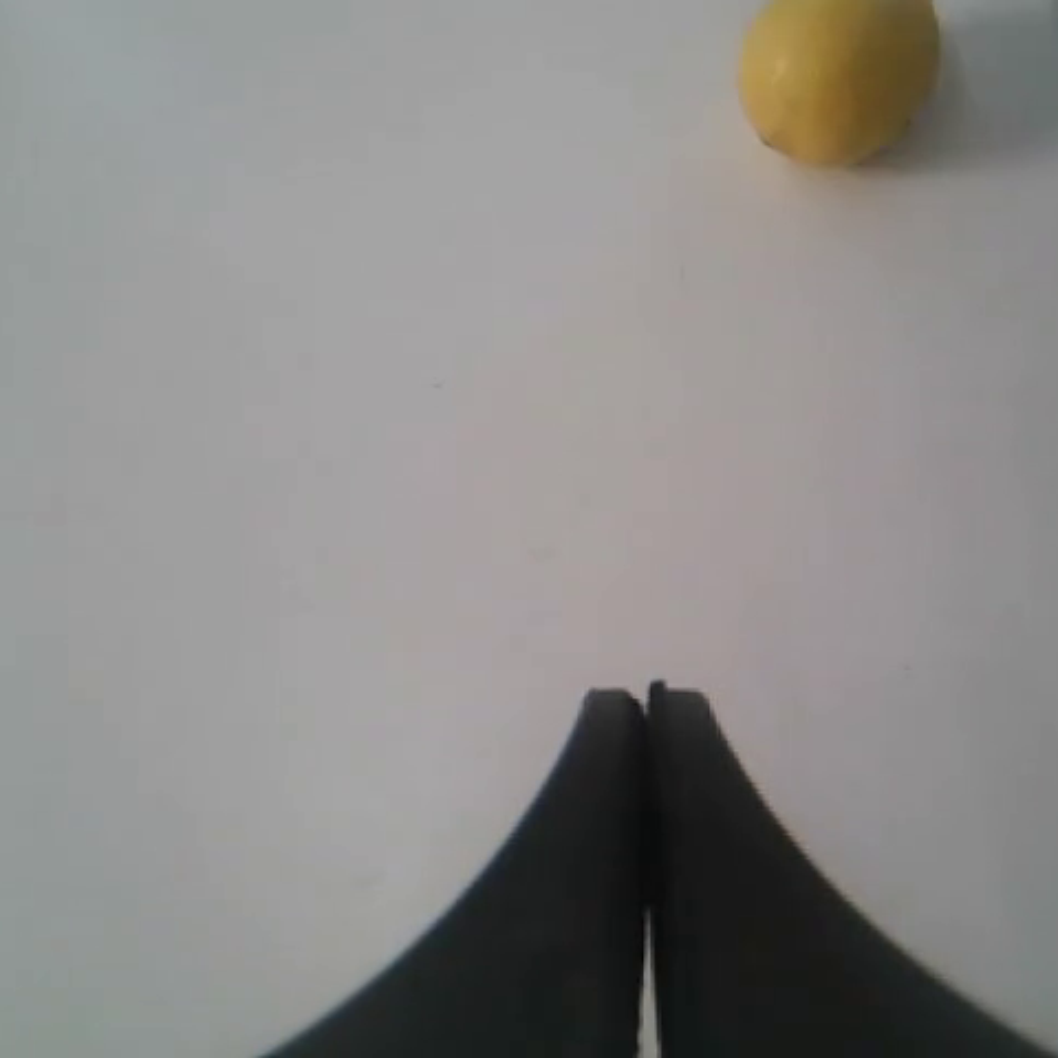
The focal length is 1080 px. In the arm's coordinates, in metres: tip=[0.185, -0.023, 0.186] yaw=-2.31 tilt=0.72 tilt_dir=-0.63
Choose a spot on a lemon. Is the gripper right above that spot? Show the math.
Lemon: pixel (840, 78)
Spot straight below the gripper: (697, 839)
Gap right in the picture ≈ 0.046 m
Gap up in the picture ≈ 0.209 m
Picture right, in the arm's axes = (cos(yaw), sin(yaw)) = (cos(-2.31), sin(-2.31)) = (-0.674, -0.739)
Picture up, in the arm's axes = (-sin(yaw), cos(yaw)) = (0.739, -0.674)
Move = gap right × picture right + gap up × picture up = 0.046 × (-0.674, -0.739) + 0.209 × (0.739, -0.674) = (0.123, -0.175) m
New position = tip + move = (0.185, -0.023) + (0.123, -0.175) = (0.308, -0.198) m
Distance to move = √(0.123² + (-0.175)²) = 0.214 m
Lined up (within 0.02 m)? 0.214 ≥ 0.02, so no
